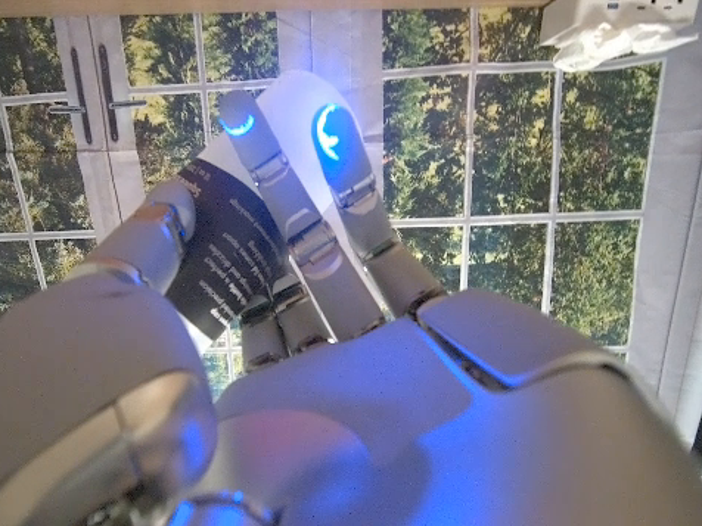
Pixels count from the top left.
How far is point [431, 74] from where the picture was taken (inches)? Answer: about 19.8 in
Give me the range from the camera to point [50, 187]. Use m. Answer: about 0.480 m
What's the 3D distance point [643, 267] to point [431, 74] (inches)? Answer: about 17.4 in
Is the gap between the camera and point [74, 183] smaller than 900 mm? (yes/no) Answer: yes
